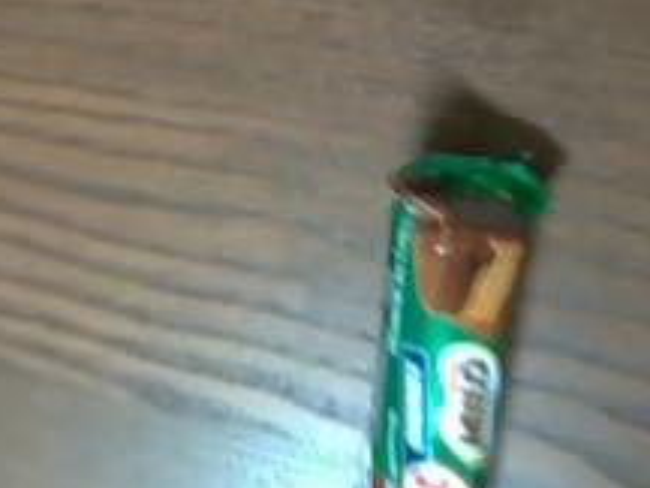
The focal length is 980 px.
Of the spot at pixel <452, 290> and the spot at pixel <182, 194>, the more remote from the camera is the spot at pixel <182, 194>.
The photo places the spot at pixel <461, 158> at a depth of 22.0 cm.
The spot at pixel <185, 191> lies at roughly 25.2 cm from the camera.
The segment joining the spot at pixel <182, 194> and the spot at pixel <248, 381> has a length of 5.2 cm.
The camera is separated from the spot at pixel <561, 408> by 23.9 cm.
